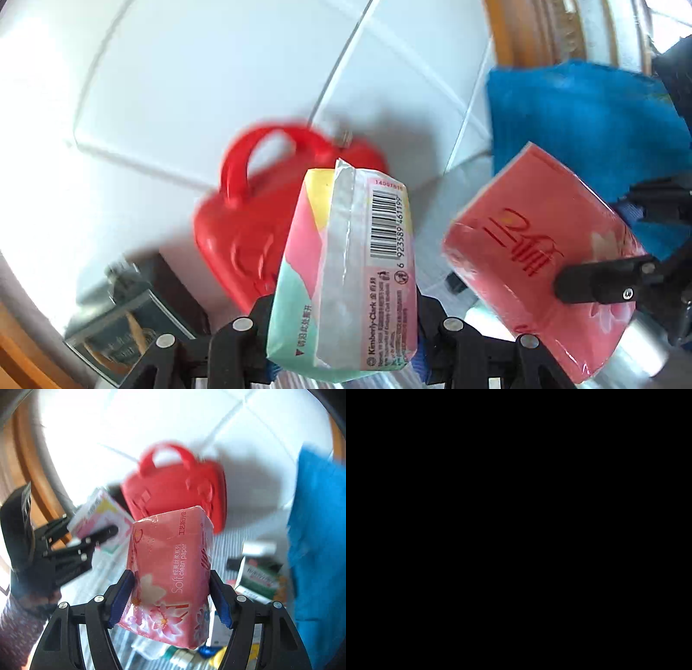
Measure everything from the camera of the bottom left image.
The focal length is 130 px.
From the point at [276, 504], how far is the red hard-shell case at [177, 486]?
(a) 47 cm (b) 23 cm
-> (a) 47 cm
From the point at [78, 467], how far is the point at [154, 433]?
(a) 44 cm (b) 96 cm
-> (a) 44 cm
From the point at [251, 535], how far is the point at [95, 470]?
(a) 71 cm (b) 256 cm (c) 135 cm
-> (a) 71 cm
